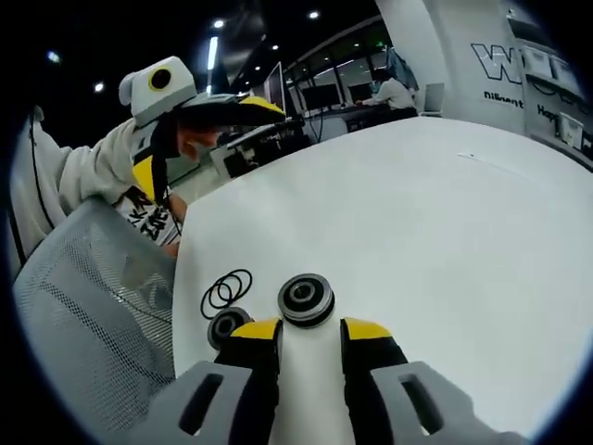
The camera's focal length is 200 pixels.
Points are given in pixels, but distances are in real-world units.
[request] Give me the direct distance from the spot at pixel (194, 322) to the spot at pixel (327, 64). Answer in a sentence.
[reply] Measured in 3D, the distance from the spot at pixel (194, 322) to the spot at pixel (327, 64) is 458.9 cm.
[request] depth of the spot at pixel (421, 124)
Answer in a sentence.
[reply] From the viewpoint of this photo, the spot at pixel (421, 124) is 62.4 cm away.
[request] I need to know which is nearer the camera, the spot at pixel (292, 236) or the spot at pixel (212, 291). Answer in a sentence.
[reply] Between the spot at pixel (292, 236) and the spot at pixel (212, 291), the one more in the foreground is the spot at pixel (212, 291).
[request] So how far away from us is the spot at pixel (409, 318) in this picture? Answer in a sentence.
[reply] The camera's distance to the spot at pixel (409, 318) comes out to 11.3 cm.
